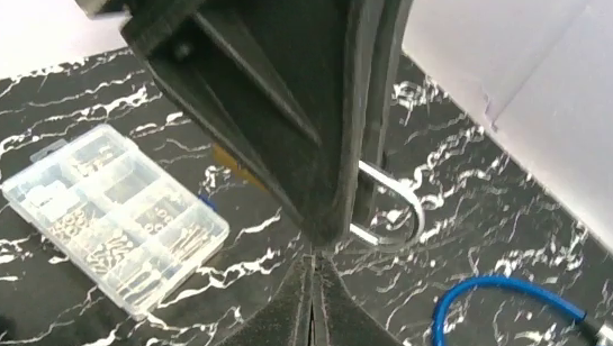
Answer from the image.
- Could you check which is nearer to the camera, the point at column 488, row 329 or the point at column 595, row 267?
A. the point at column 595, row 267 B. the point at column 488, row 329
- B. the point at column 488, row 329
- Which one is farther, camera-wise: the point at column 539, row 255 or the point at column 272, row 114?
A. the point at column 539, row 255 B. the point at column 272, row 114
- A. the point at column 539, row 255
- Find out if the point at column 268, row 279 is farther than 30 centimetres from the camera
A. Yes B. No
- A. Yes
- Now determine: the point at column 289, row 164 or the point at column 183, row 269, which is farther from the camera?
A. the point at column 289, row 164 B. the point at column 183, row 269
- B. the point at column 183, row 269
